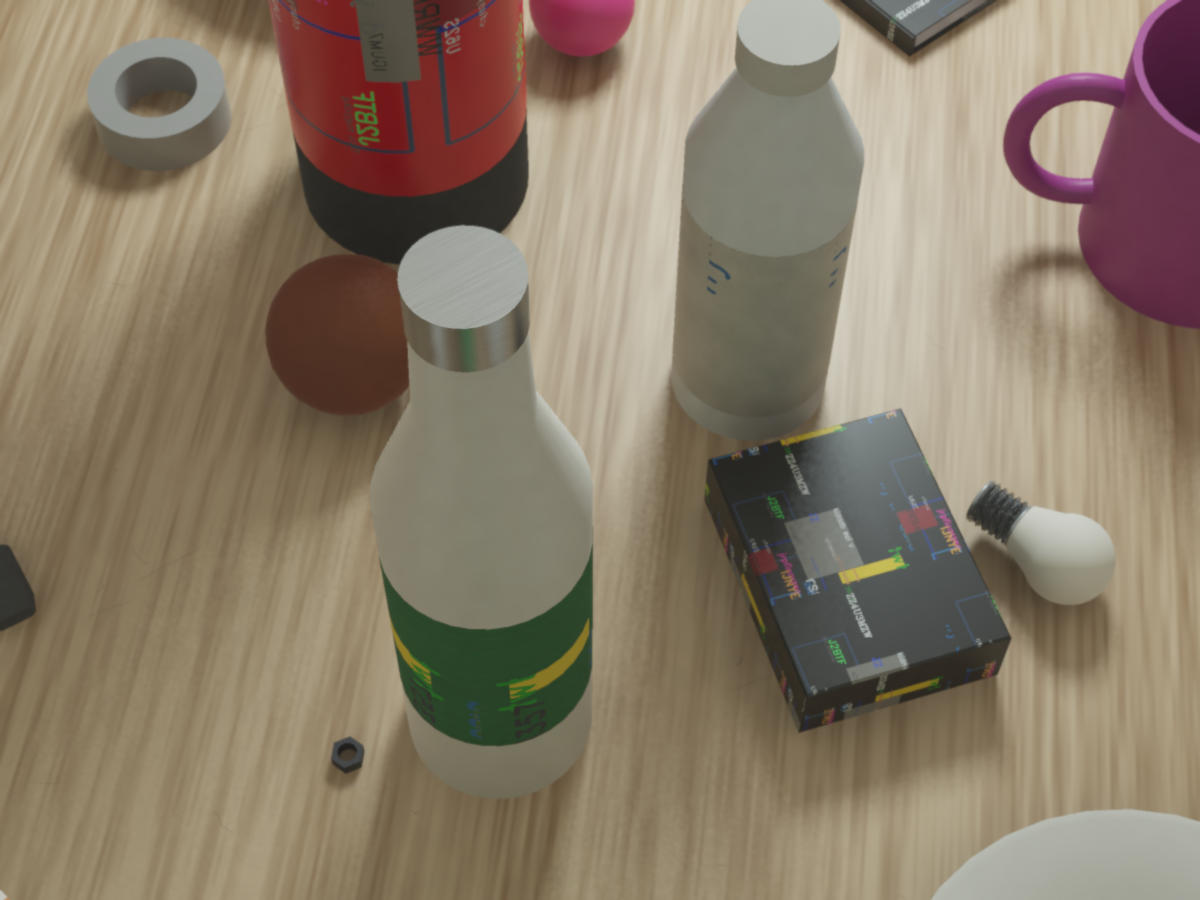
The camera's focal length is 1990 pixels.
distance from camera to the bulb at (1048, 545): 25.8 inches.
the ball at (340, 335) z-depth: 26.4 inches.
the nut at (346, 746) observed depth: 25.2 inches.
